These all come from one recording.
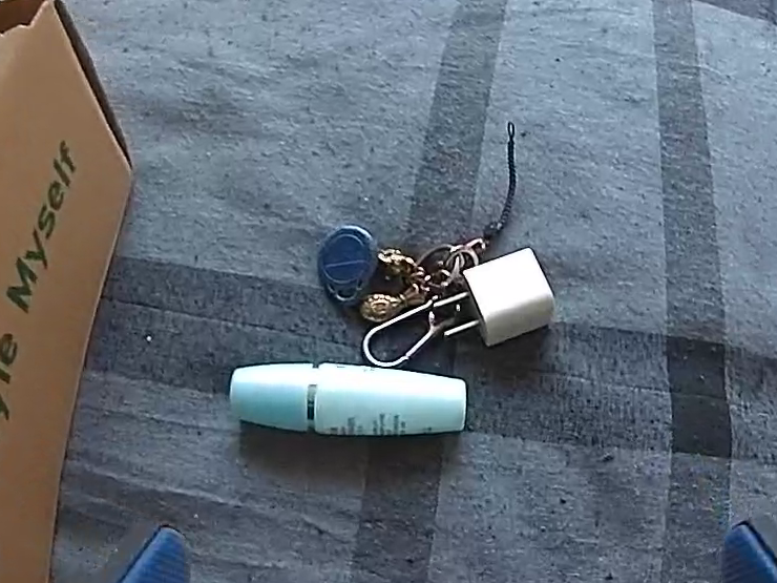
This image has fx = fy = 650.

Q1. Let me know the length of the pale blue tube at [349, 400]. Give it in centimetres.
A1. 8.8 cm.

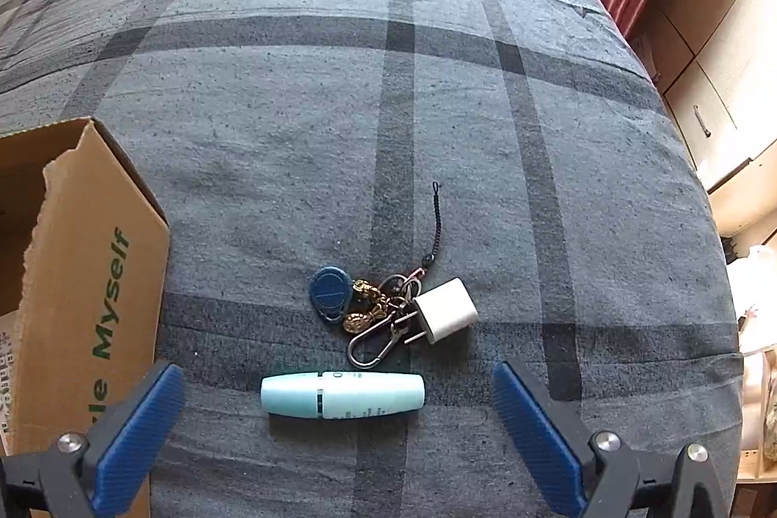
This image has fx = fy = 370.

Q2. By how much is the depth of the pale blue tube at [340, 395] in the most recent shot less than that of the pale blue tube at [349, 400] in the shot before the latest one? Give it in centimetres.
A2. 4.6 cm.

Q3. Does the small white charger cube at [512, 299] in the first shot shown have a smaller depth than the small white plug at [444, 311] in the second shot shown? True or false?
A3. False.

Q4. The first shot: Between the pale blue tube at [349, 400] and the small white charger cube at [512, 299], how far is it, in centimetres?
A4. 7.3 cm.

